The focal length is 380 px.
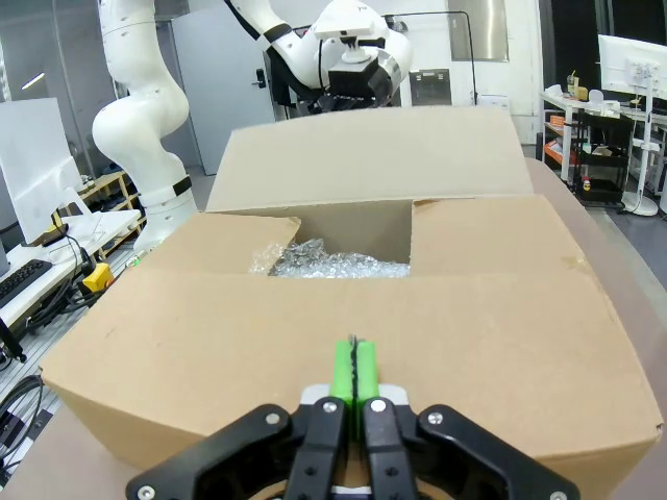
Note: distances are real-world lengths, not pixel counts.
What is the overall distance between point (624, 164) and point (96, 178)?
13.775ft

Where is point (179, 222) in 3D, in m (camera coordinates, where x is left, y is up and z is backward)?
(0.315, 0.076, -0.718)

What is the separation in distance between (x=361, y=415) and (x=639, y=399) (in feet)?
0.417

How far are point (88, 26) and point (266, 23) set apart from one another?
10.694ft

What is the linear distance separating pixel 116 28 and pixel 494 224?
2.251 feet

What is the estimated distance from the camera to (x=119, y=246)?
100.2 centimetres

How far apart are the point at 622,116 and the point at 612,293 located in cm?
253.7

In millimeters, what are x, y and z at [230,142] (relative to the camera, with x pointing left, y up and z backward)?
(126, 144, -431)

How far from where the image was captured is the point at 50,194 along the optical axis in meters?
0.805

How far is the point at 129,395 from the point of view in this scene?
16.6 cm

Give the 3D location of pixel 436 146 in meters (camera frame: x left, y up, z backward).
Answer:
(-0.105, 0.116, -0.361)

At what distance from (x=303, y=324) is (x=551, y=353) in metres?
0.129

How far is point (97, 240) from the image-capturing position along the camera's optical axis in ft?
2.922

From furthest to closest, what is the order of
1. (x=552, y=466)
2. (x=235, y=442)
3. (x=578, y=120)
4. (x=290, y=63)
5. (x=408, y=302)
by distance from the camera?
(x=578, y=120) → (x=290, y=63) → (x=408, y=302) → (x=552, y=466) → (x=235, y=442)

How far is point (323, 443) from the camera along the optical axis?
3.56 inches

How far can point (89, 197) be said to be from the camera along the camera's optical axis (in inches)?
100.58

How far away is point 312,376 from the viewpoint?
0.544 ft

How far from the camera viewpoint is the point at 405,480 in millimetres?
77

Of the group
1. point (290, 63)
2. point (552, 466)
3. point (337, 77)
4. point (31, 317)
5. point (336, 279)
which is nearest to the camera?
point (552, 466)

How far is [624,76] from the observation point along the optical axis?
5.870 feet

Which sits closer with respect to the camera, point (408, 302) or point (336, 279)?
point (408, 302)

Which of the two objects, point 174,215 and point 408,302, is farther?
point 174,215

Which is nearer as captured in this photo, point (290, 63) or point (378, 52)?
point (378, 52)
